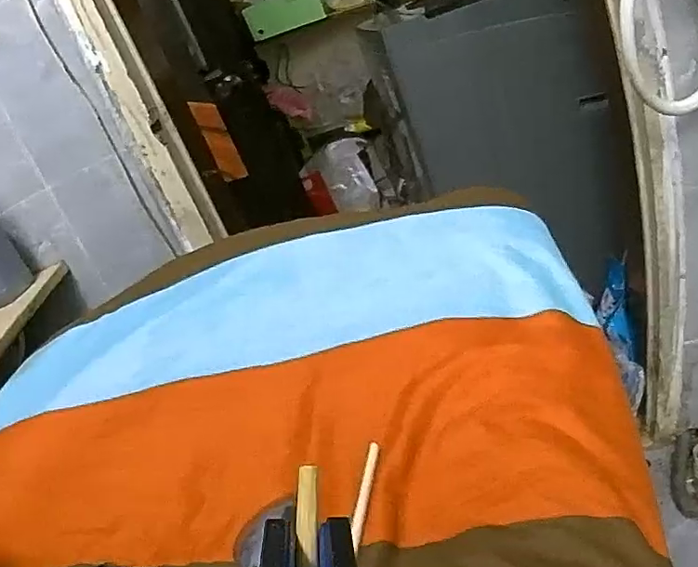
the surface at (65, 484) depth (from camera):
0.338 m
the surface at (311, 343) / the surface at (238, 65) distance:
1.369 m
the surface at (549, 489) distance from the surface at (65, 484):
0.307 m
